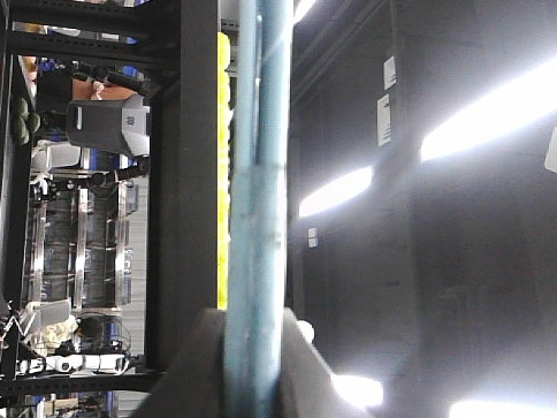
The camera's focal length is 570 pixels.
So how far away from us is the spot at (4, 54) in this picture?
The depth is 1607 millimeters.

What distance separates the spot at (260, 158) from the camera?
The depth is 109 millimeters.

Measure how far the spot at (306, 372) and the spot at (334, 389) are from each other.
Roughly 6 millimeters.

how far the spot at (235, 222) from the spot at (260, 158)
That's roughly 13 millimeters.

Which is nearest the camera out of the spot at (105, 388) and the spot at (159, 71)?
It's the spot at (105, 388).

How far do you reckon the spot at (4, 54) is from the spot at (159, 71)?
~481 millimeters

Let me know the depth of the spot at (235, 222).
107 millimeters.

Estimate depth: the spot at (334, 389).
Its depth is about 86 millimeters.

